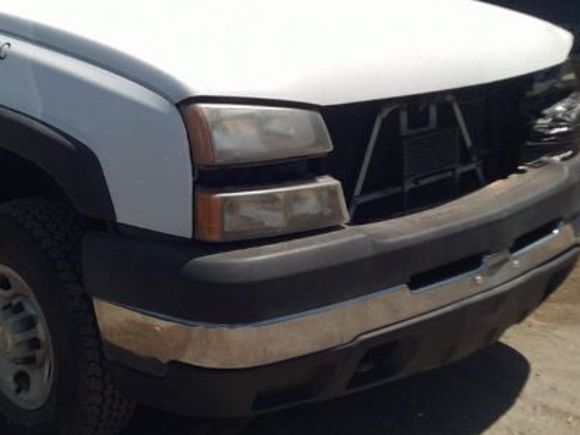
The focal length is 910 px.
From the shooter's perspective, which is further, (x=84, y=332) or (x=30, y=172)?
(x=30, y=172)

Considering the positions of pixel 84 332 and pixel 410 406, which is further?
pixel 410 406

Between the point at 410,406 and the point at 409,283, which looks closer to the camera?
the point at 409,283

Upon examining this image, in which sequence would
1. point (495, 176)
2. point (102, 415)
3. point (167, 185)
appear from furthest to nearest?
point (495, 176) > point (102, 415) > point (167, 185)

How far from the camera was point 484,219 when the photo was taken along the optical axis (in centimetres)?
252

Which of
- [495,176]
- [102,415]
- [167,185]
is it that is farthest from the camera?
[495,176]

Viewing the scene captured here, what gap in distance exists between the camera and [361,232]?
7.55 ft

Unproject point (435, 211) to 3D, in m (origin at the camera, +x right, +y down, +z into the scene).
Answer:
(0.39, -0.02, 2.52)

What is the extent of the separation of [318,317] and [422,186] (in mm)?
628

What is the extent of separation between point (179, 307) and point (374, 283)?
499 millimetres

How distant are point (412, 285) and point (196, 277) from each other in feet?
2.02

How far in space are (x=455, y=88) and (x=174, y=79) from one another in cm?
86

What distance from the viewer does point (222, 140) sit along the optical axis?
6.95ft

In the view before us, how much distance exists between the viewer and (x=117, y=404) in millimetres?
2520

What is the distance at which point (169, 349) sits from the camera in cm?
218

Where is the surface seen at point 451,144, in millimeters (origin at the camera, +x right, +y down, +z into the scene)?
(468, -215, 2704)

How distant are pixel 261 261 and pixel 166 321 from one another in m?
0.27

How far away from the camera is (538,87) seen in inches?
119

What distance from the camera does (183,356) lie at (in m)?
2.17

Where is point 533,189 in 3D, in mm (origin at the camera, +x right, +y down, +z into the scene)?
(715, -86, 2764)

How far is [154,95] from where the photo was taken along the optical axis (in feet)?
7.06

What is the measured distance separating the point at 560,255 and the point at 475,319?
484mm

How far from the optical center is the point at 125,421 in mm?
2596
